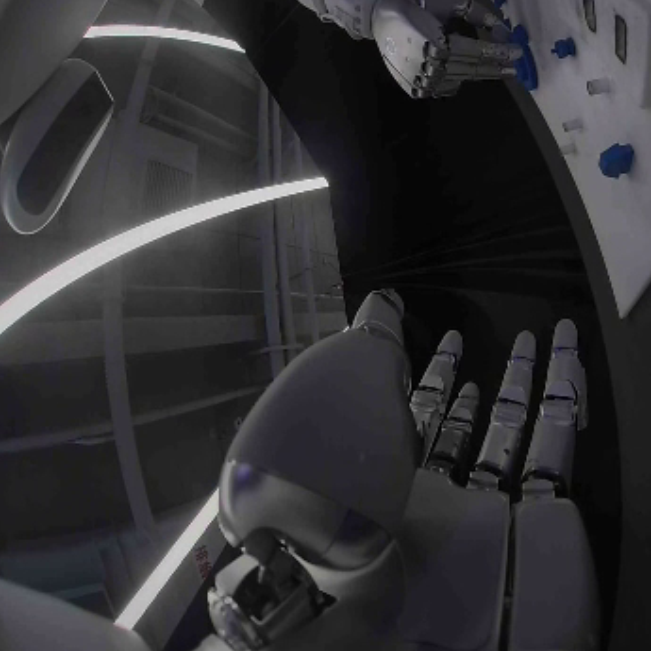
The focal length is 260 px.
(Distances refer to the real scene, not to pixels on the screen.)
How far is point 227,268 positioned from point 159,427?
1.355 meters

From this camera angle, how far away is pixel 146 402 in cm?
193.4

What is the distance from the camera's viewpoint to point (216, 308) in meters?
2.393

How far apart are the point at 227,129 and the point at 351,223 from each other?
6.999 feet

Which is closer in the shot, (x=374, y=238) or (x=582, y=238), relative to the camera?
(x=582, y=238)

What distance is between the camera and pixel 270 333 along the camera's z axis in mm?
2351

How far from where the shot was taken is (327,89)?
113.8cm

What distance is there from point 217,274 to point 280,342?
838 millimetres

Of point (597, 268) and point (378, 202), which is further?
point (378, 202)

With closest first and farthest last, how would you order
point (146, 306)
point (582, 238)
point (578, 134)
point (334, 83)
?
point (578, 134)
point (582, 238)
point (334, 83)
point (146, 306)

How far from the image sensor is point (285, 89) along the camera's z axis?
1.245 m

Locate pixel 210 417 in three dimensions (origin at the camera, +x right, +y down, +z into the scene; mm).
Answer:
(-1117, 700, 2338)

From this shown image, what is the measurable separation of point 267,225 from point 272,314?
70.9 centimetres

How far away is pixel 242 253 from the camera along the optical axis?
2.636 metres

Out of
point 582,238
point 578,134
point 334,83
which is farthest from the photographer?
point 334,83

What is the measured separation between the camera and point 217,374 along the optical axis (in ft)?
7.850

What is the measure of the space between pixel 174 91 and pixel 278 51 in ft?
6.065

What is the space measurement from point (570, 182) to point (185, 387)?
2.598m

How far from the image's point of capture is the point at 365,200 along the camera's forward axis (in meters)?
1.388

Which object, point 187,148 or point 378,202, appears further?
point 187,148

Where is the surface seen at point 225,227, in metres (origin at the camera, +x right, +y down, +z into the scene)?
(-1.047, -0.788, 2.523)

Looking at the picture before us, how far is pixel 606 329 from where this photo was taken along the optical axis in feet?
0.577

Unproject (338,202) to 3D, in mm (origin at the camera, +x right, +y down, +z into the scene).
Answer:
(69, -602, 1521)
